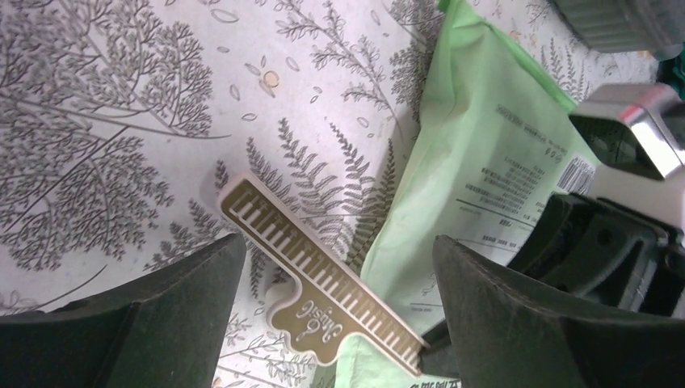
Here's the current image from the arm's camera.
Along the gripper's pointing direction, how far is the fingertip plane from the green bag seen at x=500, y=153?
Around 8.1 centimetres to go.
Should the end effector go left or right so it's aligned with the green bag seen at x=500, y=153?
Going by the photo, right.
